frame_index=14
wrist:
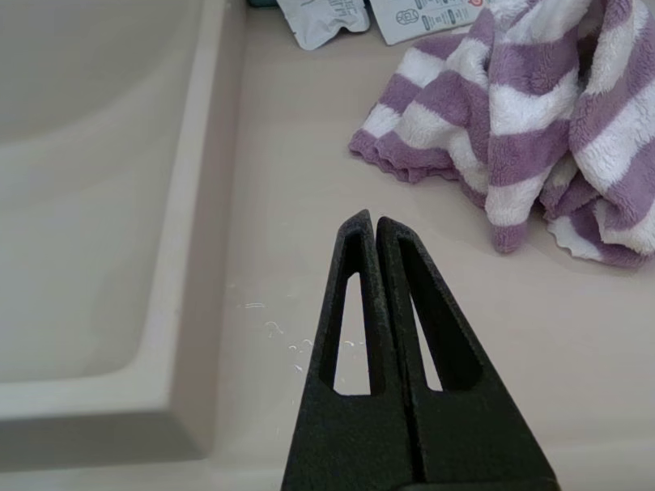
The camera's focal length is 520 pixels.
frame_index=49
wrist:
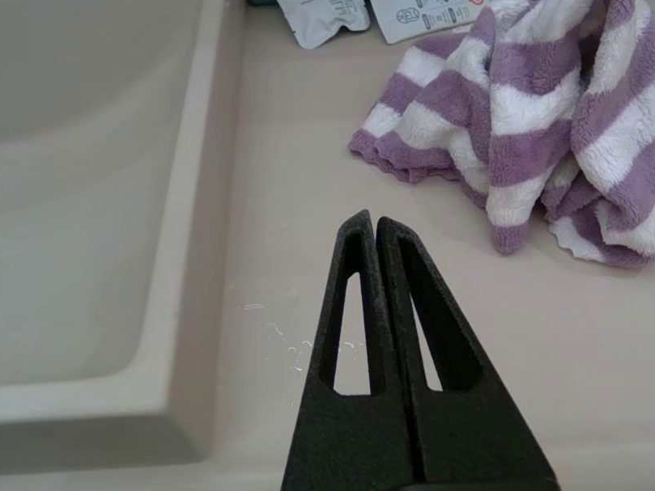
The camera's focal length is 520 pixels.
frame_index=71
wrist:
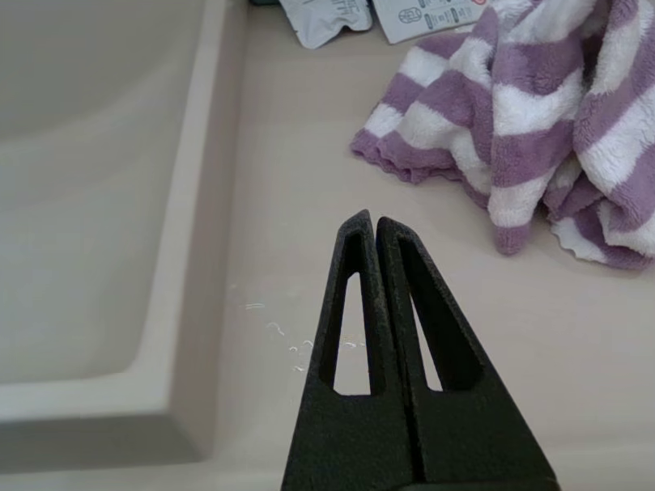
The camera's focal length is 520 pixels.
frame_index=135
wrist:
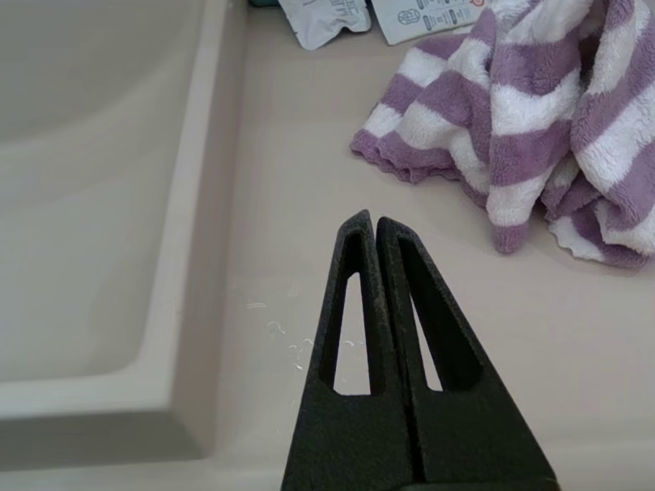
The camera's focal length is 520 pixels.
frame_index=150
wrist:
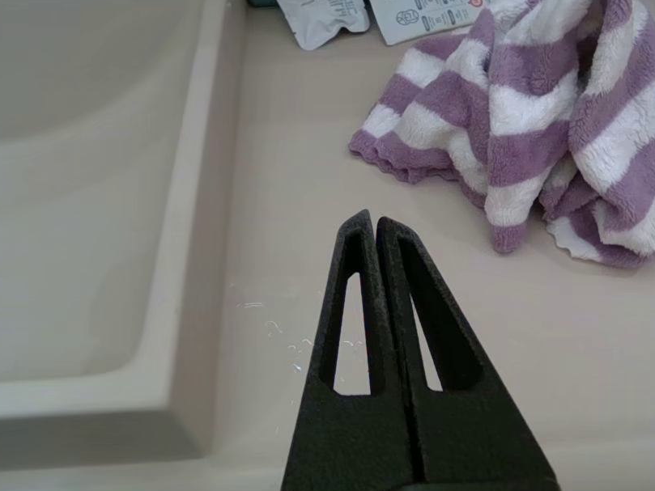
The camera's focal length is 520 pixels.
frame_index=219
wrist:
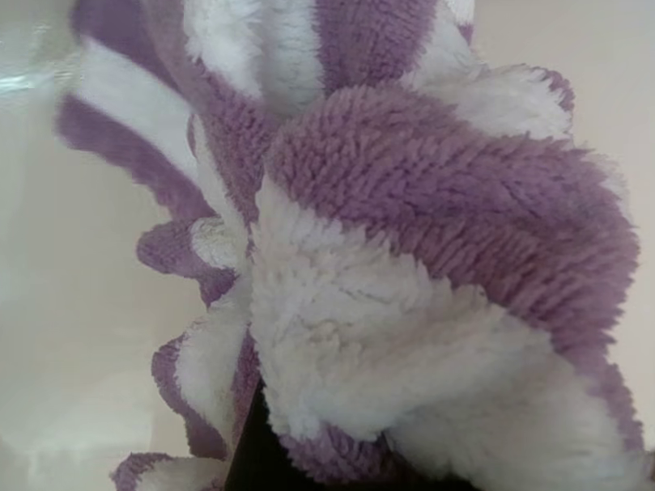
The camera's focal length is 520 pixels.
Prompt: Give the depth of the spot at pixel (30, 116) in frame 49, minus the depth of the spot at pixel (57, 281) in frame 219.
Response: 20.8 cm

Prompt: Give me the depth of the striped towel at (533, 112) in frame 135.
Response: approximately 26.5 cm

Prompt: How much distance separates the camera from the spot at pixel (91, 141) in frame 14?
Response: approximately 43.0 cm

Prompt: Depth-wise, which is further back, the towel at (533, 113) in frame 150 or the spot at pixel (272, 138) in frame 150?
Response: the spot at pixel (272, 138) in frame 150

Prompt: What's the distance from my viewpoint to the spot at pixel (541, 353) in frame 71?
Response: approximately 26.1 cm

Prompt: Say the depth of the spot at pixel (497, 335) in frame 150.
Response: approximately 27.1 cm

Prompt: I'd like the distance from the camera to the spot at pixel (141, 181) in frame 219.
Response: approximately 22.4 cm

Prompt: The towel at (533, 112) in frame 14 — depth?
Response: approximately 26.4 cm

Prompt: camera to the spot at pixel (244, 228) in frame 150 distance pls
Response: approximately 32.4 cm

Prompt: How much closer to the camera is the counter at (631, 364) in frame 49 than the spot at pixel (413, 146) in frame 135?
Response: 6.7 cm

